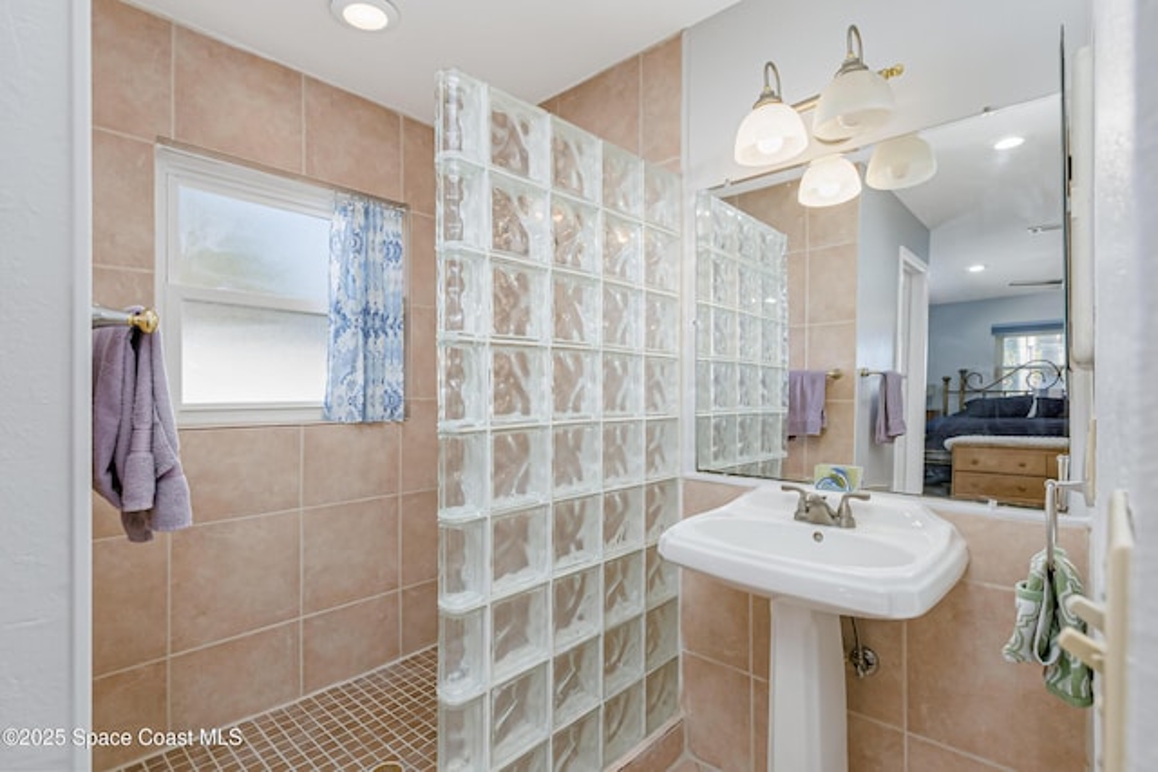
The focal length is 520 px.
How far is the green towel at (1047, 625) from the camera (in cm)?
81.3
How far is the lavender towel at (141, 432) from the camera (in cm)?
93.4
